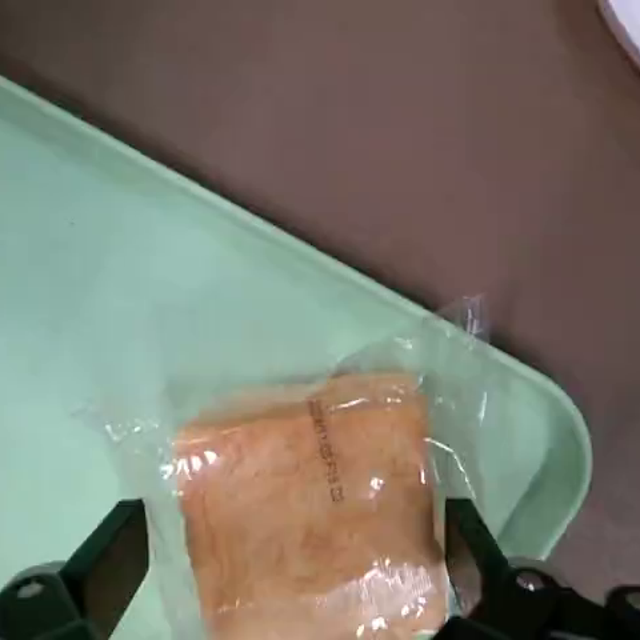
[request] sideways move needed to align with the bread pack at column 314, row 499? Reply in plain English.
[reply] 0.5 cm right.
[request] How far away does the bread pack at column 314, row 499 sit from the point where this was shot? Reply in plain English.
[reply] Depth: 14.6 cm.
